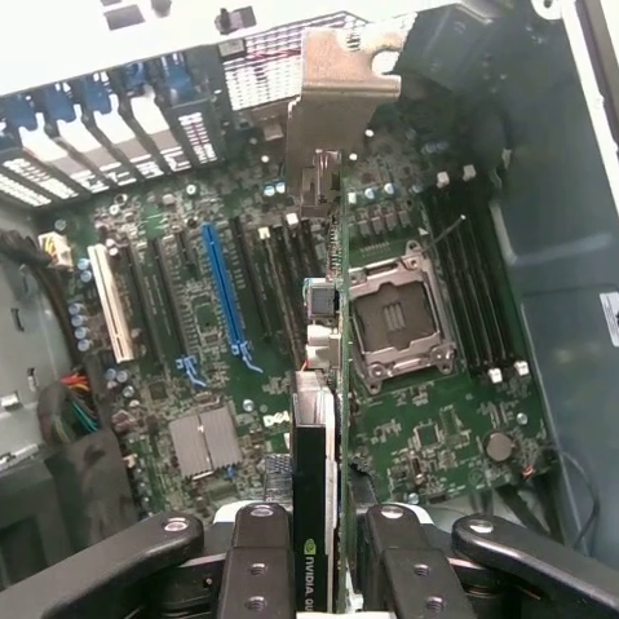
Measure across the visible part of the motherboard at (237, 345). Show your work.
Actual span ≈ 31.0 cm
Opposite edges: (91, 379), (505, 283)
Apparent span = sqrt((505 - 91)^2 + (379 - 283)^2) = 425 px
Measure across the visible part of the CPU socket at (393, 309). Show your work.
Actual span ≈ 8.4 cm
Opposite edges: (381, 262), (410, 372)
Apparent span = sqrt((410 - 381)^2 + (372 - 262)^2) = 114 px
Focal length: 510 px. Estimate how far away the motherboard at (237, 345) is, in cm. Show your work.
Depth = focal length * actual span / apparent span = 510 * 31.0 / 425 = 37.2 cm
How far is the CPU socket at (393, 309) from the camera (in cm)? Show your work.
Depth = focal length * actual span / apparent span = 510 * 8.4 / 114 = 37.6 cm
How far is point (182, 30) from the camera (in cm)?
22.9
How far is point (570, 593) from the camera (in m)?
0.08
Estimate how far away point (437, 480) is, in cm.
37.8
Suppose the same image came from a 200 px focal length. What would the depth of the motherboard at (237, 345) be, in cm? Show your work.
Depth = focal length * actual span / apparent span = 200 * 31.0 / 425 = 14.6 cm
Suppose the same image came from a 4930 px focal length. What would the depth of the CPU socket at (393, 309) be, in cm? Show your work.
Depth = focal length * actual span / apparent span = 4930 * 8.4 / 114 = 363.3 cm
